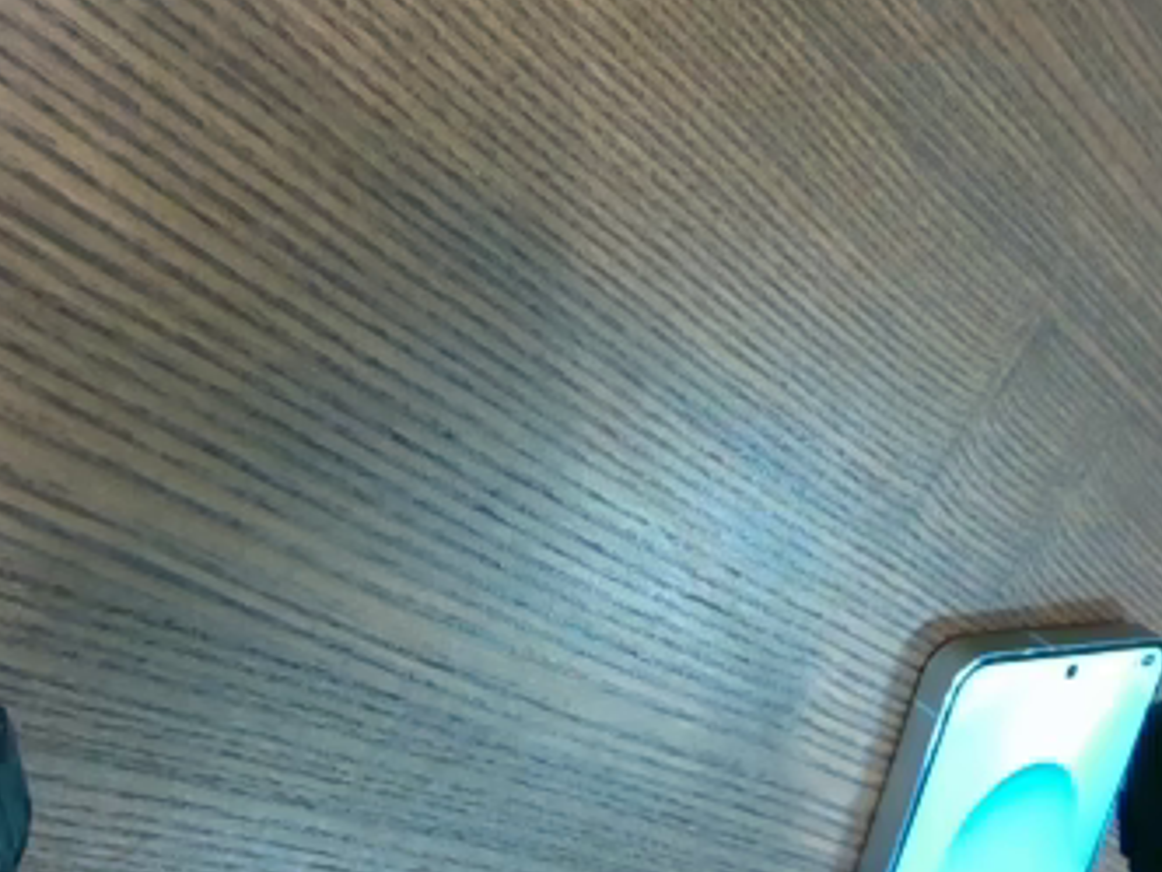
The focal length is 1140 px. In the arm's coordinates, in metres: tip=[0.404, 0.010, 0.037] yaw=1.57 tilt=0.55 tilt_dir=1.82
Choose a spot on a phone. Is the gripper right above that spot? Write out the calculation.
Phone: at (1027, 712)
Spot straight below the gripper: (356, 516)
Error right in the picture ~ 0.127 m
Error up in the picture ~ -0.070 m
Picture right, in the arm's axes = (cos(yaw), sin(yaw)) = (cos(1.57), sin(1.57)) = (0.001, 1.000)
Picture up, in the arm's axes = (-sin(yaw), cos(yaw)) = (-1.000, 0.001)
Move = error right * picture right + error up * picture up = 0.127 * (0.001, 1.000) + (-0.070) * (-1.000, 0.001) = (0.070, 0.127) m
New position = tip + move = (0.404, 0.010) + (0.070, 0.127) = (0.474, 0.137) m
Distance to move = sqrt(0.070**2 + 0.127**2) = 0.145 m
Lined up (within 0.02 m)? 0.145 >= 0.02, so no
